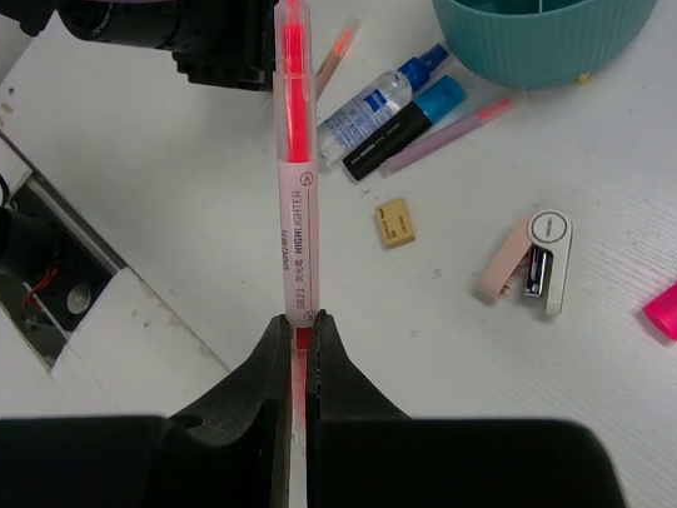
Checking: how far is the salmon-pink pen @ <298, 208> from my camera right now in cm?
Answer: 12.6 centimetres.
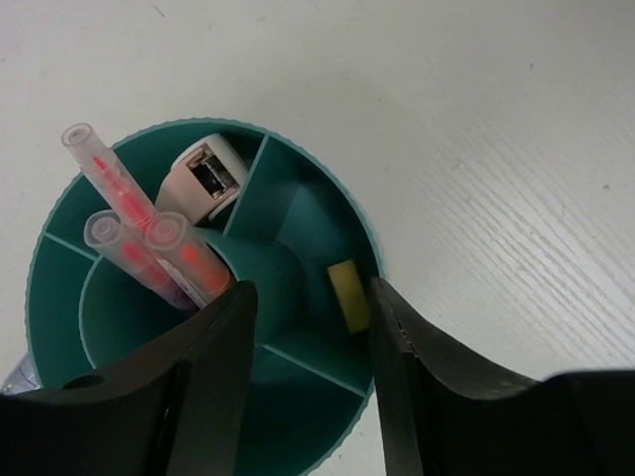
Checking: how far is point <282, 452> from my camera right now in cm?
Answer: 19.0 centimetres.
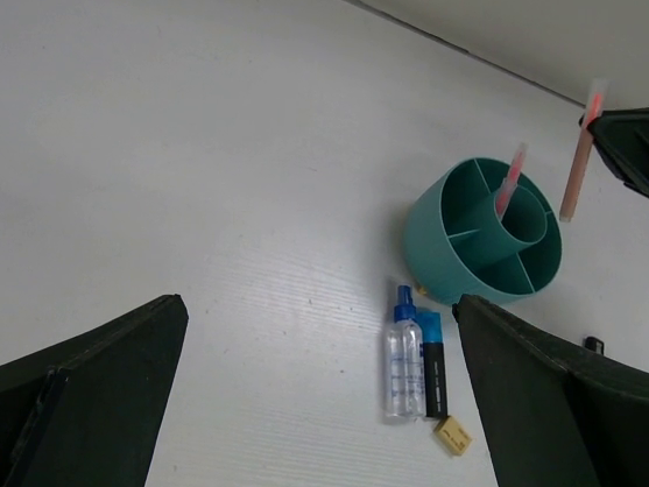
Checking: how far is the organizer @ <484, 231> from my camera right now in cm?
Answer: 41.7 centimetres.
